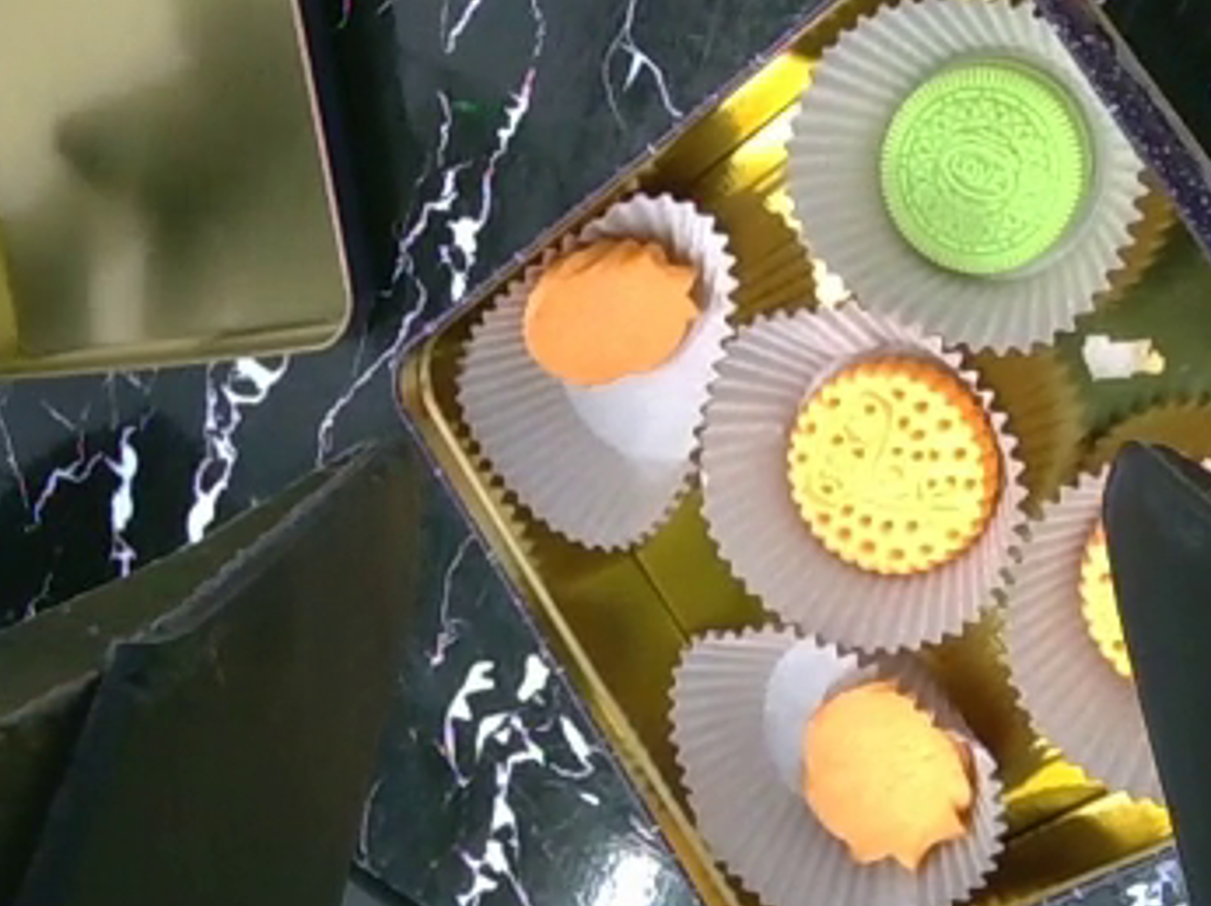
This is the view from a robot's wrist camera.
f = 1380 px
Query: Rejecting the object shown higher in the frame, which of the orange cookie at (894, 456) or the white paper cup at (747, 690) would be chosen?
Result: the white paper cup
Query: Moving the orange cookie away from the photo's centre by pushing: which side is the pusher on, right or left?
Result: left
Query: Using top-left origin pixel coordinates, which of the orange cookie or the white paper cup has the minimum vertical coordinate?
Result: the orange cookie
